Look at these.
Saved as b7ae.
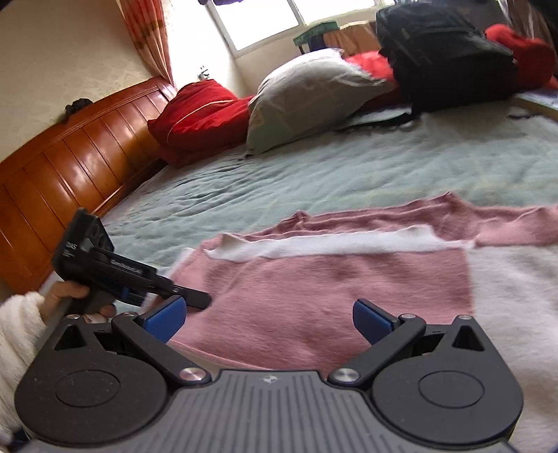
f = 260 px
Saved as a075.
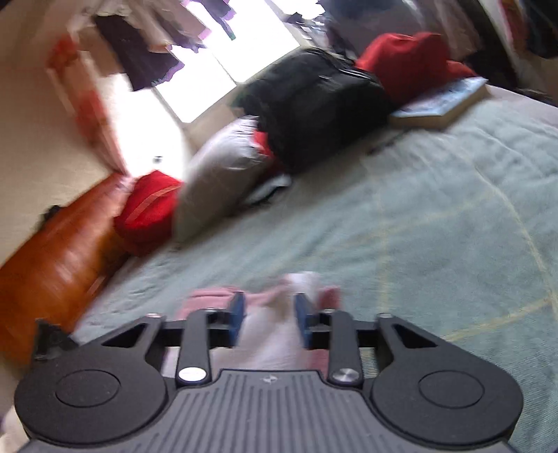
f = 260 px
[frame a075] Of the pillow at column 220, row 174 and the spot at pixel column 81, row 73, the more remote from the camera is the spot at pixel column 81, row 73.
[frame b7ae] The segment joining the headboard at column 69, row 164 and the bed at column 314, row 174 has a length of 113 centimetres.
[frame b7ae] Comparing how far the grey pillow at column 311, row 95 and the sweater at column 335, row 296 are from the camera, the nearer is the sweater.
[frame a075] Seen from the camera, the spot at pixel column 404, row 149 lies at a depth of 42 centimetres.
